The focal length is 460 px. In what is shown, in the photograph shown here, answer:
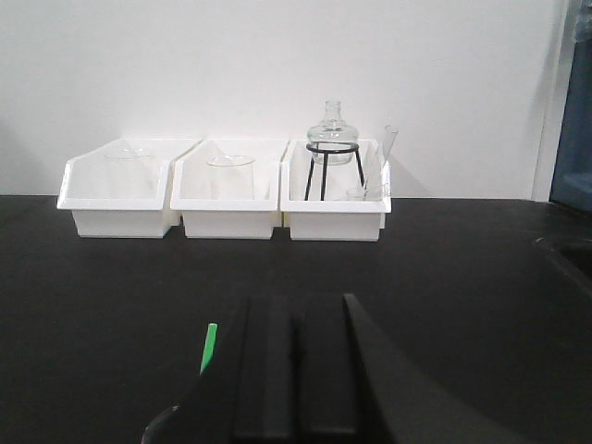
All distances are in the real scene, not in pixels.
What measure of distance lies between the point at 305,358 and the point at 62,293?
0.528 meters

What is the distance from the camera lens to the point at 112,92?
2.733 feet

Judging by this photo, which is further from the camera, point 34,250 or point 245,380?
point 34,250

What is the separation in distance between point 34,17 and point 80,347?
0.637 m

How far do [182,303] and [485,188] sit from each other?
611mm

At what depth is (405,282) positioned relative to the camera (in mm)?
553

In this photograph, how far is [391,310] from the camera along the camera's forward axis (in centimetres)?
49.3

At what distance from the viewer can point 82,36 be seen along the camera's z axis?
80.4 centimetres

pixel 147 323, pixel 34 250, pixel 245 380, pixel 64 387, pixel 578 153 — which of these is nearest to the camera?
pixel 245 380

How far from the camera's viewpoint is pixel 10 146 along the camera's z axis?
0.877 m

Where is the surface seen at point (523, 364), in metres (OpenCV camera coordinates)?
(0.203, 0.142, 0.411)

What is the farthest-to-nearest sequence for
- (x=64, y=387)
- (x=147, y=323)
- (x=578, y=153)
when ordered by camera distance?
(x=578, y=153) → (x=147, y=323) → (x=64, y=387)

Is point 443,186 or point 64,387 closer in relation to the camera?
point 64,387

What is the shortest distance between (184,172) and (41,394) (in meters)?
0.362

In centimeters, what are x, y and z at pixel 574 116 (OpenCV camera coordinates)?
(47.6, -15.5, 78.6)

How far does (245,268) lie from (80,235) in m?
0.281

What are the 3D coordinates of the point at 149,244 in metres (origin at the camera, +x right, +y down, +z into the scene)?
(-0.213, 0.056, 0.665)

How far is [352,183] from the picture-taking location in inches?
28.94

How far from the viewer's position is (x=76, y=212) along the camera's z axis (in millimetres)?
671

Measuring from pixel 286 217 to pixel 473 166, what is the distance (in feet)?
1.267

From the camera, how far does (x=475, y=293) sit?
0.527 m

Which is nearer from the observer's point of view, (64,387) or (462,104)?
(64,387)

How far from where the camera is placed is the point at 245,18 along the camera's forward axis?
30.76 inches
